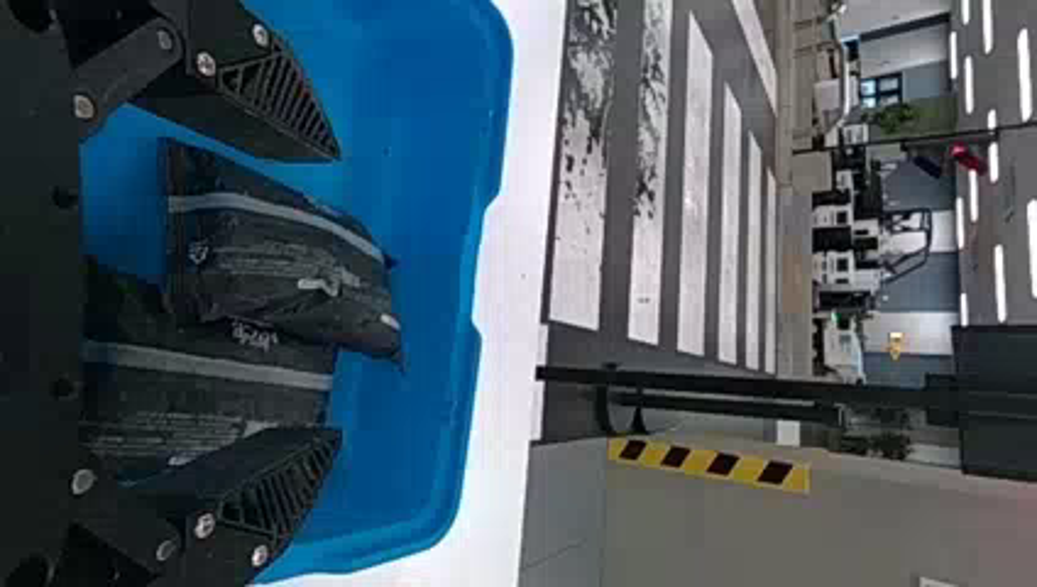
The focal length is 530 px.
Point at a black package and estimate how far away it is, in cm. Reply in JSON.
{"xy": [275, 262], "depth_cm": 22.9}
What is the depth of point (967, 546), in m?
1.56
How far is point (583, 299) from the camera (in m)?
2.14
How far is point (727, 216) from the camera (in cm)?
405.0
